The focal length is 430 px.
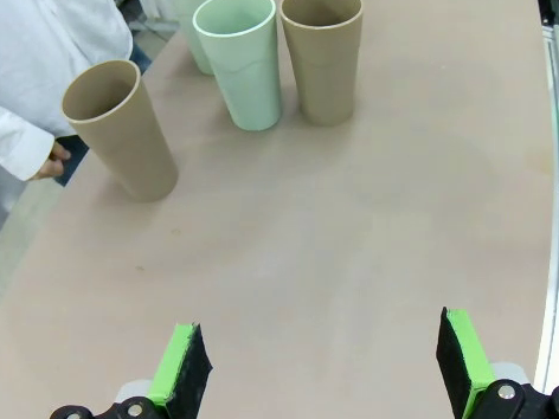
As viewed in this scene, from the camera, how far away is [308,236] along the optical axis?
456 millimetres

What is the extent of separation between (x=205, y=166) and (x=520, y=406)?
470mm

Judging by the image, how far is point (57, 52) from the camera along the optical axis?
23.83 inches

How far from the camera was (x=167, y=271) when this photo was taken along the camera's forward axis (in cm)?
45.2

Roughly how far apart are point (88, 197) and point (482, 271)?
1.562 ft

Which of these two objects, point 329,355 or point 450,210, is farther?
point 450,210

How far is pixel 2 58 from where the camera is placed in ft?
1.79

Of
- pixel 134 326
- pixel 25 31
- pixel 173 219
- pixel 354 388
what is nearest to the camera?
pixel 354 388

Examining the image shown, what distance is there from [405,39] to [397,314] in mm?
420

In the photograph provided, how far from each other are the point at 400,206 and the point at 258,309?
19.0 cm

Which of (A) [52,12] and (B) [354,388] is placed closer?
(B) [354,388]

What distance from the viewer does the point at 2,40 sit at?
0.53m

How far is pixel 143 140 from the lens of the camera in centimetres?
41.6

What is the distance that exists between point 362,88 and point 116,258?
0.38 m

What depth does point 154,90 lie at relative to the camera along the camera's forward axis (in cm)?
60.4

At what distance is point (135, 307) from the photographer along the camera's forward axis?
434 mm

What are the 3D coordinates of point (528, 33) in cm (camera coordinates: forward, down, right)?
(59.1, -29.1, 41.8)

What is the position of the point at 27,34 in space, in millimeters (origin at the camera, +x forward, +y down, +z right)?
(553, -271, -394)

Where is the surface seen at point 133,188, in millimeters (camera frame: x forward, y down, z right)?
(474, -23, -168)

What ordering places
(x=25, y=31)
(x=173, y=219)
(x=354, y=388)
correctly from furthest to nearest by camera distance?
1. (x=25, y=31)
2. (x=173, y=219)
3. (x=354, y=388)

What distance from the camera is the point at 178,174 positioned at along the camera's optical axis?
0.52m

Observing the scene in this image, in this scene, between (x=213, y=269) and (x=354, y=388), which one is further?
(x=213, y=269)

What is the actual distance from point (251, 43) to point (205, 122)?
0.17m
